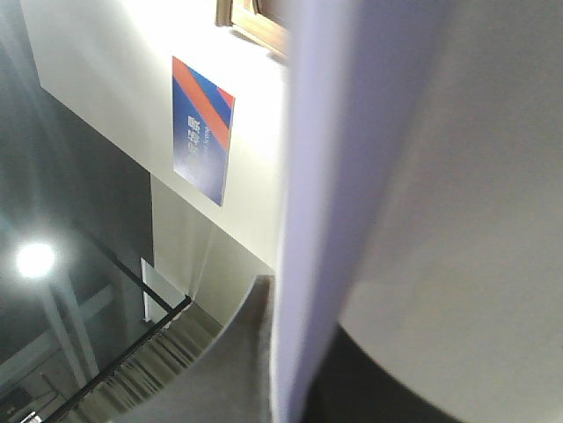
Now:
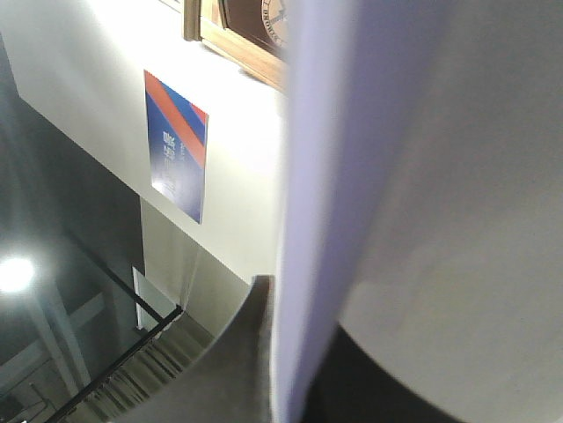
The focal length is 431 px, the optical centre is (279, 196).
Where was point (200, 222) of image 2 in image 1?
[221, 205]
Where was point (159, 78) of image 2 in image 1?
[187, 64]
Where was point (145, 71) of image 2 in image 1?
[173, 57]
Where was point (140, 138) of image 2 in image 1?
[164, 124]
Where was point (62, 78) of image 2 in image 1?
[87, 67]
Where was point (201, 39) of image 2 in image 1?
[231, 24]
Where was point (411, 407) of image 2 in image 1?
on the gripper
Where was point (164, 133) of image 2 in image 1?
[190, 117]
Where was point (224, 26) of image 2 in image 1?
[256, 12]
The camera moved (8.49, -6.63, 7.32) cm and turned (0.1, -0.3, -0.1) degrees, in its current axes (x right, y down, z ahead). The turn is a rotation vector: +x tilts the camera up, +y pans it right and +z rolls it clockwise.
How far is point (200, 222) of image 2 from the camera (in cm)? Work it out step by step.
In image 1: (221, 205)
Lens distortion: small
Corrected for the turn = (221, 205) rotated by (-0.1, 0.3, 0.1) degrees = (223, 206)
Shift in x = 223 - 200 = 23 px
Pixels from centre = 223 - 279 = -56 px
Depth = (focal length * move right - pixels from centre * move ahead) / shift = (431 * 8.49 - (-56) * 7.32) / 23 = (3659.19 - (-409.92)) / 23 = 4069.11 / 23 = 176.9 cm
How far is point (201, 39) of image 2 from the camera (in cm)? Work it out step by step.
In image 1: (231, 24)
Lens distortion: small
Corrected for the turn = (231, 24) rotated by (-0.1, 0.3, 0.1) degrees = (234, 25)
Shift in x = 234 - 201 = 33 px
Pixels from centre = 234 - 279 = -45 px
Depth = (focal length * move right - pixels from centre * move ahead) / shift = (431 * 8.49 - (-45) * 7.32) / 33 = (3659.19 - (-329.4)) / 33 = 3988.59 / 33 = 120.9 cm
